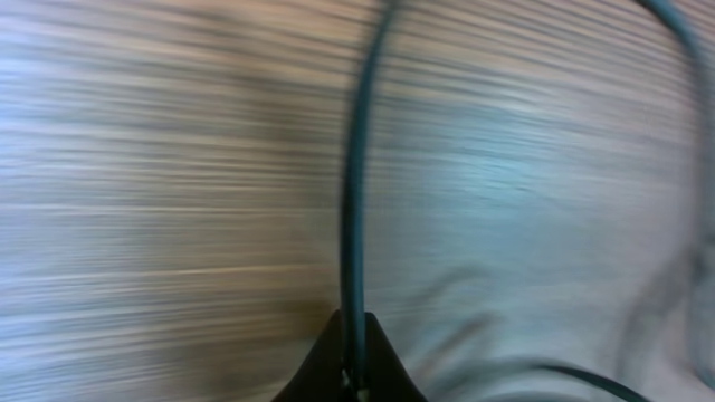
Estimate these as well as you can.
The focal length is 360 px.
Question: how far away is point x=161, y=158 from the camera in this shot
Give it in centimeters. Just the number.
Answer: 7.8

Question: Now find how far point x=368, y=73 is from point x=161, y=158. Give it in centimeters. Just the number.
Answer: 5.2

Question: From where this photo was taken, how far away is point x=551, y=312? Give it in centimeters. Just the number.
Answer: 13.5

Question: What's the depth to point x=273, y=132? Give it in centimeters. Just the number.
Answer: 8.5

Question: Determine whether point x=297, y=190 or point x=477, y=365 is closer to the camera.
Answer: point x=297, y=190

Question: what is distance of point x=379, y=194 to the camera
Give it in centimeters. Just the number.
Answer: 9.9

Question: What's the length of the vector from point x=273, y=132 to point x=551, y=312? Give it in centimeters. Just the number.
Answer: 12.0

